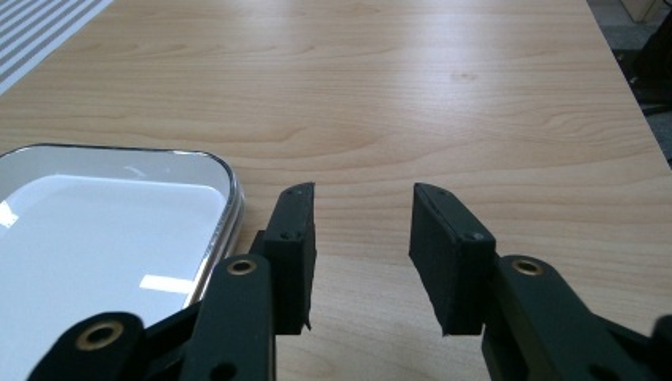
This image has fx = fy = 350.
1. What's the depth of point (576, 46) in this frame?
Looks like 24.4 centimeters.
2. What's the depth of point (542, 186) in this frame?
Looks like 17.5 centimeters.
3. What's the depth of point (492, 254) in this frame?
Looks like 7.2 centimeters.
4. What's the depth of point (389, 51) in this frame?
Looks like 26.5 centimeters.
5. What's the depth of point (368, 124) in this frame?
Looks like 21.6 centimeters.
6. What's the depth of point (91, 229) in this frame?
Looks like 18.2 centimeters.
